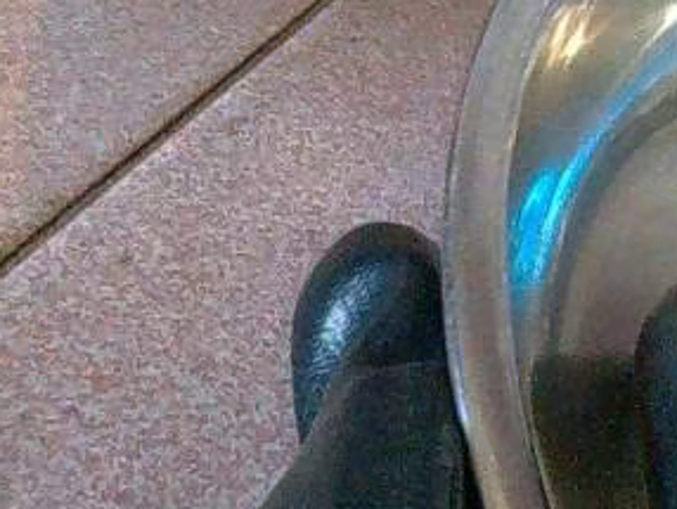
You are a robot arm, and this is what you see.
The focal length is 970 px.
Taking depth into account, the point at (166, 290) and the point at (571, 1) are 6.0 centimeters apart.
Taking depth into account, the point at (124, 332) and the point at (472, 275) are 4.1 centimeters apart.
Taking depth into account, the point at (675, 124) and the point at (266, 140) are 6.0 centimeters apart.
